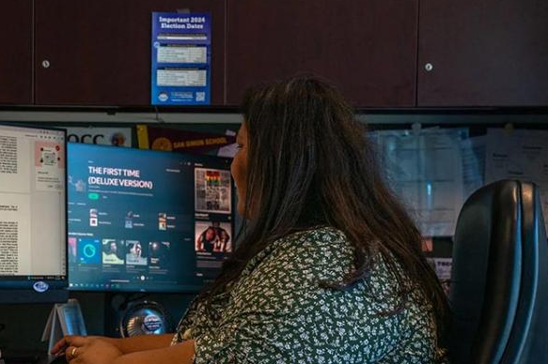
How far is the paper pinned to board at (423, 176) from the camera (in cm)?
238.1
